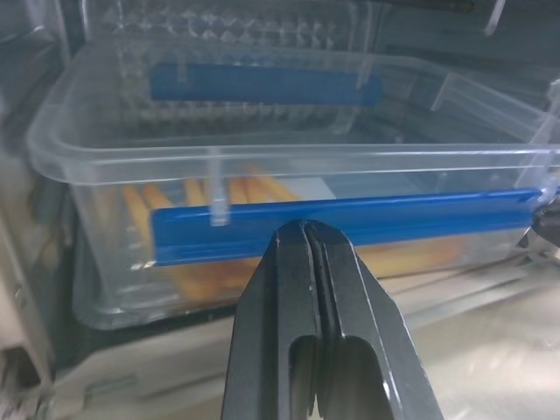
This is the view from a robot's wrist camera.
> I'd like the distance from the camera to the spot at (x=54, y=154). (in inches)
3.4 in
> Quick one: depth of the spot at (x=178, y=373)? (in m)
0.125 m
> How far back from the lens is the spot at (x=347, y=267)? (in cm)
7.2 cm
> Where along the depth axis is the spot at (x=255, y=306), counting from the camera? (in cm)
6.6 cm
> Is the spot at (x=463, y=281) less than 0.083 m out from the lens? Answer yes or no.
no
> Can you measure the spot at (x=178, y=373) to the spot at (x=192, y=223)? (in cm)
6.3 cm
